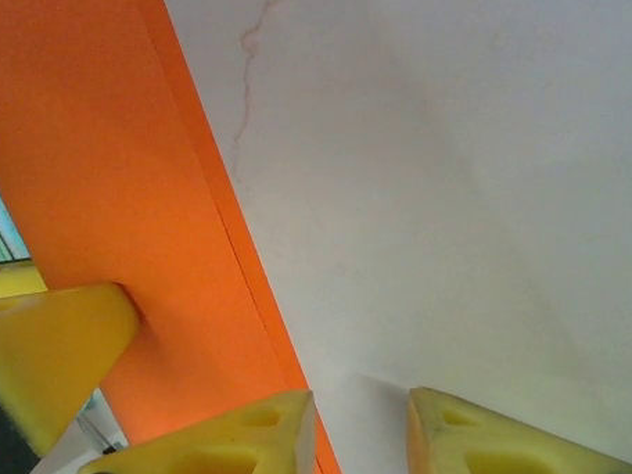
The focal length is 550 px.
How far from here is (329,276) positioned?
0.316 feet

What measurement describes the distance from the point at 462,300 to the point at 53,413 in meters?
0.106

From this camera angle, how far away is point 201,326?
0.471 ft

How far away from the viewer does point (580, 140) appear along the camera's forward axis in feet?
0.164

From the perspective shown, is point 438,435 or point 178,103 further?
point 178,103

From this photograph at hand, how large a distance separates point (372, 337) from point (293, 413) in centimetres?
2.0

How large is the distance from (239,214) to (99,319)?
0.196 feet

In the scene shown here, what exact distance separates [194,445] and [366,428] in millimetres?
48

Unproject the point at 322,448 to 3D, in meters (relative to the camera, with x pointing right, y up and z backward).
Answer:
(0.002, -0.053, -0.138)

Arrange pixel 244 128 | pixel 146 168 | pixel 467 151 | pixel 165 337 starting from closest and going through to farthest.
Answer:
1. pixel 467 151
2. pixel 244 128
3. pixel 146 168
4. pixel 165 337

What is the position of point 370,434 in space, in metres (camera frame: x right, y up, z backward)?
(0.011, -0.040, -0.112)

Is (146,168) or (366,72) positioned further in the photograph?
(146,168)

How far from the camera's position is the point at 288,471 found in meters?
0.067

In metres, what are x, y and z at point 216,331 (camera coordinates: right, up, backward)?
(-0.025, -0.024, -0.140)

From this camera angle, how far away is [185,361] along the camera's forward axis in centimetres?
15.8

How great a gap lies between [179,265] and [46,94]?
5.4 centimetres

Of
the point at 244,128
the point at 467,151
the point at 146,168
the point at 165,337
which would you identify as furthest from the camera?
the point at 165,337

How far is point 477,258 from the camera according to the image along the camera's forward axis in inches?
2.64

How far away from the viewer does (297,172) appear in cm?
8.9

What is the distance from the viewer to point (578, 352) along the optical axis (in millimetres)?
61

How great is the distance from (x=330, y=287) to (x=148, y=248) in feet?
0.208

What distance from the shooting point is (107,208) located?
145mm

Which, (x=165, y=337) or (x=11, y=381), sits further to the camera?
(x=165, y=337)
